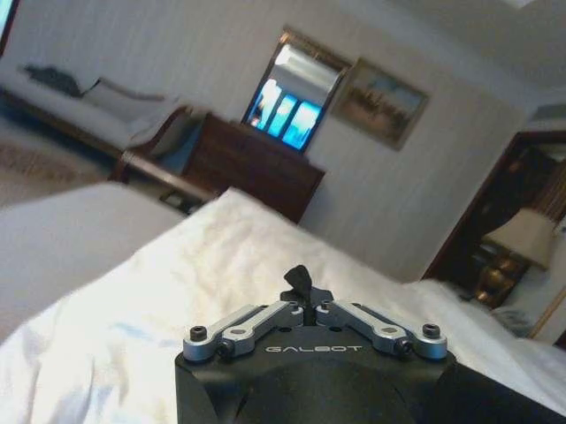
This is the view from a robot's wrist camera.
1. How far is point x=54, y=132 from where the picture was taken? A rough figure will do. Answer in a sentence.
Measured from the camera, point x=54, y=132 is 320 cm away.
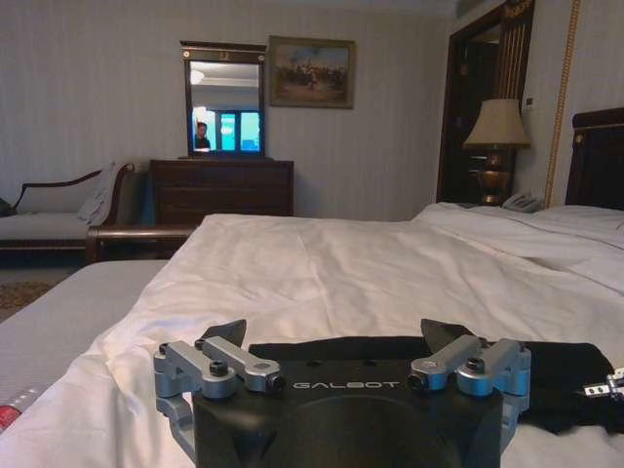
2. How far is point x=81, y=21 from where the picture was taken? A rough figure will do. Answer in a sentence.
Measured from the camera, point x=81, y=21 is 320 cm away.
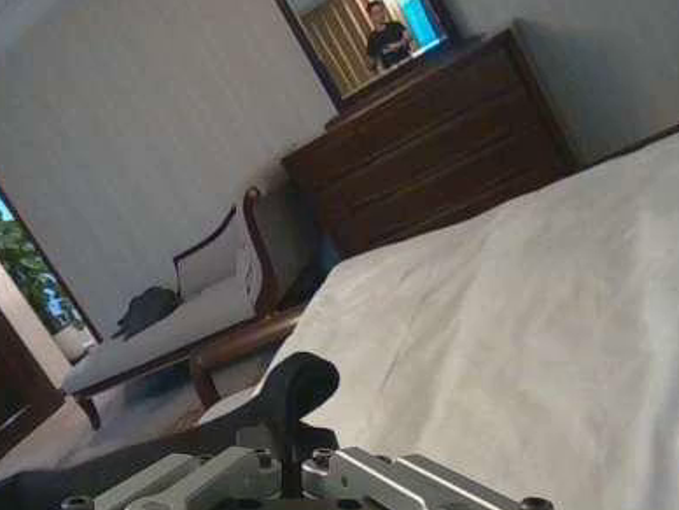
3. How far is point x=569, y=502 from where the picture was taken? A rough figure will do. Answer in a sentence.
Measured from the camera, point x=569, y=502 is 67 cm away.
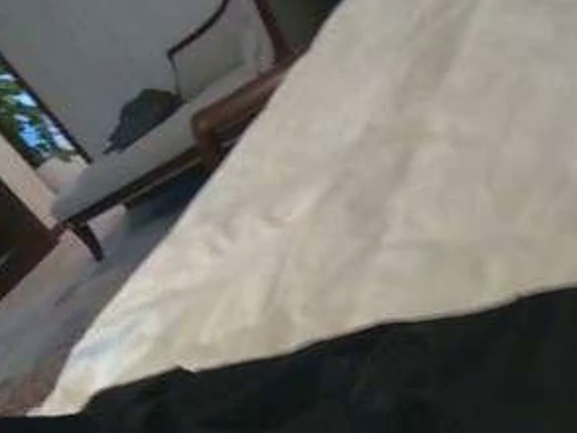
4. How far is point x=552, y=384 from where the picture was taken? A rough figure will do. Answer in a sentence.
Measured from the camera, point x=552, y=384 is 35 cm away.
